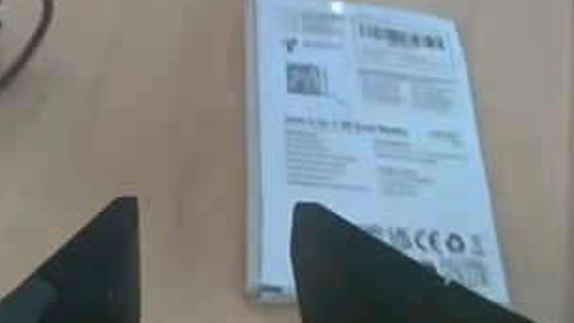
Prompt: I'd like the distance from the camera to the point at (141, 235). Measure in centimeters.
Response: 19.7cm

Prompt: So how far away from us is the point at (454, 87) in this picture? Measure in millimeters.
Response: 247mm

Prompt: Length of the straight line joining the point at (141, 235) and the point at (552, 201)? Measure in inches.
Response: 6.3in

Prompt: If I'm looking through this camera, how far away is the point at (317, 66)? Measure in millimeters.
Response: 230mm

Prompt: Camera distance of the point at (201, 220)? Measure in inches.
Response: 8.1in

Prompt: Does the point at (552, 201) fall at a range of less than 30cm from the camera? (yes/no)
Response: Yes

